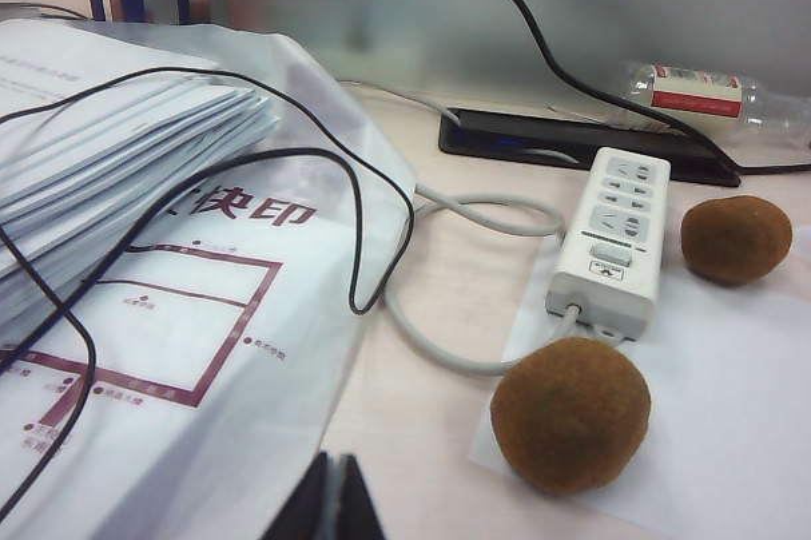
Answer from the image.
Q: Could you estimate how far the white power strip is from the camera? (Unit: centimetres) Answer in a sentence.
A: The distance between the lens and the white power strip is 34.3 cm.
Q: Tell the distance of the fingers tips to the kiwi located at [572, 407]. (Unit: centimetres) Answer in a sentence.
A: The kiwi located at [572, 407] is located 16.9 cm from the end effector's fingertips.
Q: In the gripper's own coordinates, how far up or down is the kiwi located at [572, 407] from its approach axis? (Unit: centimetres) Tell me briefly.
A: The gripper should go 10.2 cm down.
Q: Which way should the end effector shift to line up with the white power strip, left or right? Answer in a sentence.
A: Relative to the end effector, the white power strip falls on the right.
